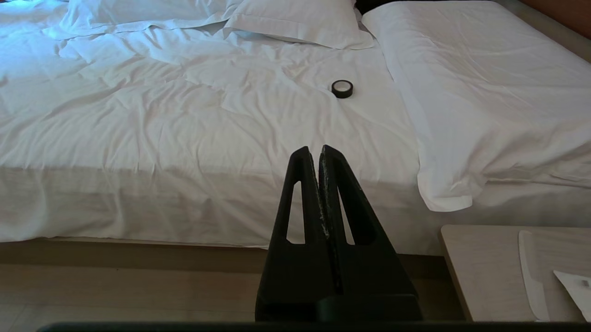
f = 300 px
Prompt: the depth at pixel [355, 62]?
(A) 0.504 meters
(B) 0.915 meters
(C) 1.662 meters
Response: (B)

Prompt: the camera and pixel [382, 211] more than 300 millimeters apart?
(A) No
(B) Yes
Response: (B)

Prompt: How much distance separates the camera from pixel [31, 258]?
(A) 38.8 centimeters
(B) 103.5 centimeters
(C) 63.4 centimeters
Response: (B)

